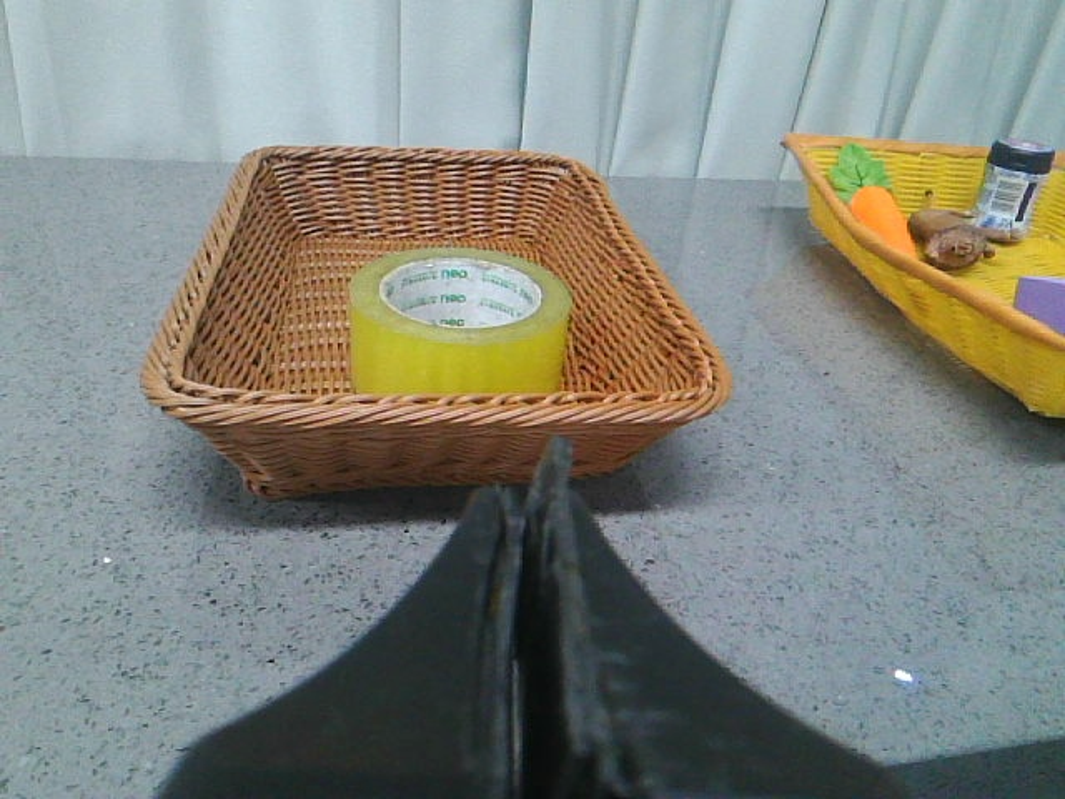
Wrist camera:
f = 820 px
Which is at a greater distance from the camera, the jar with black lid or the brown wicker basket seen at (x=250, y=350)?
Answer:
the jar with black lid
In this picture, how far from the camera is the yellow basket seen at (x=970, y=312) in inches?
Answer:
18.4 inches
